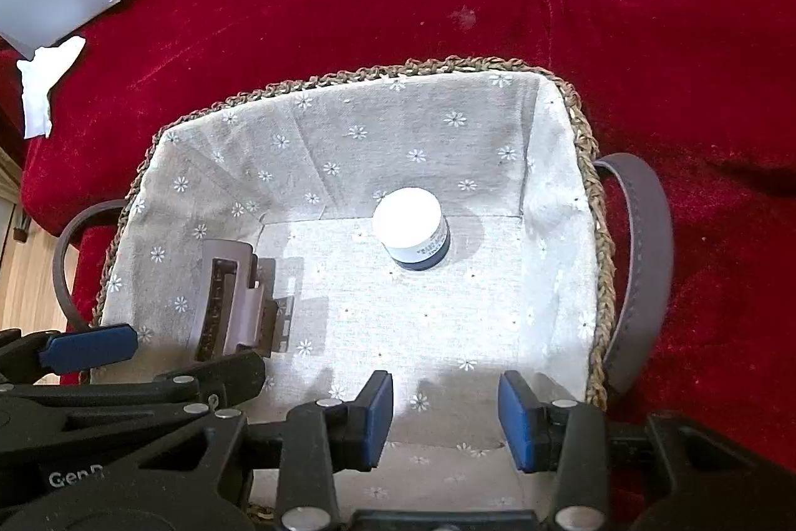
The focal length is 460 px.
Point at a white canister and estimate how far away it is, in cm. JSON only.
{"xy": [408, 220], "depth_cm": 23.7}
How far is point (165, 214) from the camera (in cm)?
23.0
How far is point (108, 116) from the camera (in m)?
0.257
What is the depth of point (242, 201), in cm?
27.9
